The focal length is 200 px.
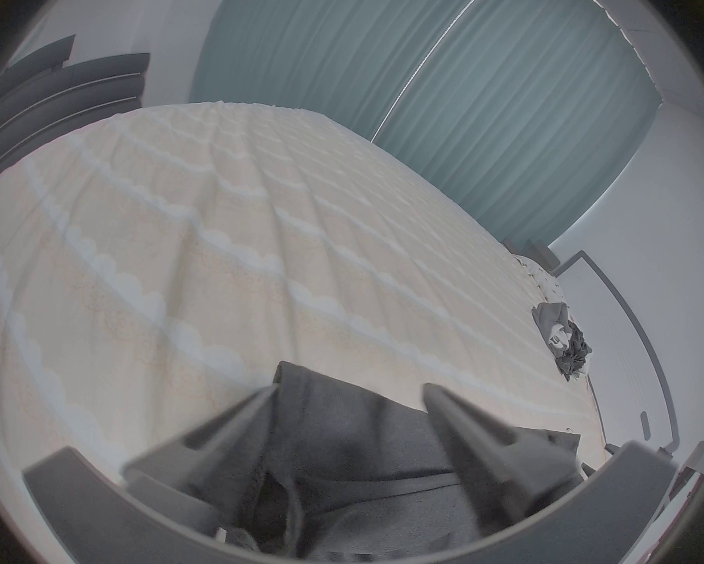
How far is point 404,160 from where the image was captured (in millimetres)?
1281

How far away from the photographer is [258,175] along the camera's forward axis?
22.5cm

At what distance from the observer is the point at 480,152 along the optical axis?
1116mm

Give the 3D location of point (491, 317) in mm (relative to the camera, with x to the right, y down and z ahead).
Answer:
(255, 63, 327)

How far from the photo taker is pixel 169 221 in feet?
0.418

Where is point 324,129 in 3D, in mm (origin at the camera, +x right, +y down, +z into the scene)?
(-101, -565, 647)

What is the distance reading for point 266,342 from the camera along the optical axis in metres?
0.119

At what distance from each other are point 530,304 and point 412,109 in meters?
1.299

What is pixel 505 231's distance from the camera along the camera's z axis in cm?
145.7

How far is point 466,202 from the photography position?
1378 millimetres

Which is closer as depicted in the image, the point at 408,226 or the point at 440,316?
the point at 440,316

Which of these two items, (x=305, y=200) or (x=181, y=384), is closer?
(x=181, y=384)

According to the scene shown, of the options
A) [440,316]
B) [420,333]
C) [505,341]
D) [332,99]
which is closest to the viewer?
[420,333]

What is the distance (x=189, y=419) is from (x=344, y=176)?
419mm

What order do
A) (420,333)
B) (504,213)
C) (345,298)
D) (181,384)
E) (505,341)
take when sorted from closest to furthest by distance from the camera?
1. (181,384)
2. (345,298)
3. (420,333)
4. (505,341)
5. (504,213)

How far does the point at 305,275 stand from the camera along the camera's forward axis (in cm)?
16.8

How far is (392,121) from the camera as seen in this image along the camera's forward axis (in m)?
1.128

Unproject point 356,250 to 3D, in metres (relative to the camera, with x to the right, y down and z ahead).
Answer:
(0.005, -0.036, 0.230)

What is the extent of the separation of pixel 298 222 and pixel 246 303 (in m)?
0.113

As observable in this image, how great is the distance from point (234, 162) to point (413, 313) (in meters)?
0.293

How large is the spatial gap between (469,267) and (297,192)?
1.275 feet

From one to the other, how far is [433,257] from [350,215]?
168 mm

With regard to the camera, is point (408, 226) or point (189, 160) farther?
point (408, 226)
